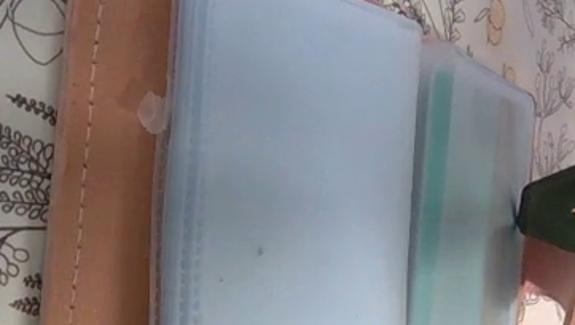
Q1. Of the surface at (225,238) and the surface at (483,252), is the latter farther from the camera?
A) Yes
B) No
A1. A)

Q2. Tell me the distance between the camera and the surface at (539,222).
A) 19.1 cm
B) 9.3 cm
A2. A)

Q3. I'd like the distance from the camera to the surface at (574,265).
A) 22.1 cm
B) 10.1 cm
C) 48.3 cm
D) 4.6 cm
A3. A)

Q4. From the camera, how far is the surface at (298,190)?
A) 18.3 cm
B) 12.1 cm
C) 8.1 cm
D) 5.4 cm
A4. B)

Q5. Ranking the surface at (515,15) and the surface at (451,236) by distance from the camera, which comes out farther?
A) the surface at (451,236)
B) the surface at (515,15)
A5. B)

